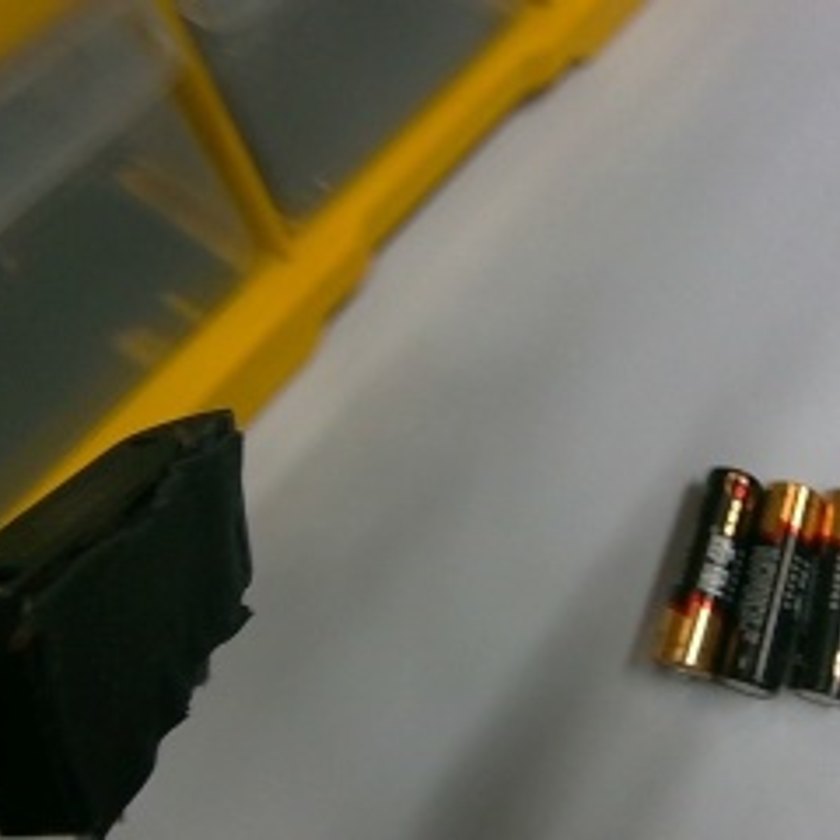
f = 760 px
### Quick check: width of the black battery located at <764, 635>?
1.5 cm

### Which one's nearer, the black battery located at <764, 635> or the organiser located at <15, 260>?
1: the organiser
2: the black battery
1

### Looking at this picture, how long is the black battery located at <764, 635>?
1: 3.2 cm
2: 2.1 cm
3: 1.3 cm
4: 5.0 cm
4

